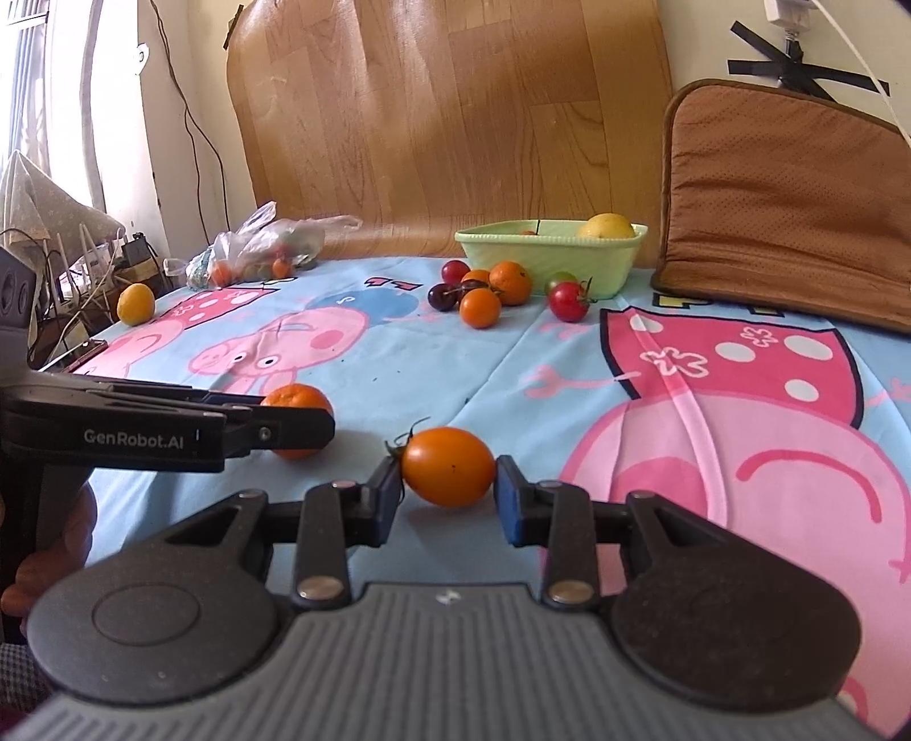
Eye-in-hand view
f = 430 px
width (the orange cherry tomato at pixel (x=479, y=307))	0.030m
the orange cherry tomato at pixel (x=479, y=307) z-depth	0.303m
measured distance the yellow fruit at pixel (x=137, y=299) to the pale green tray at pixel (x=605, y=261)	0.606m
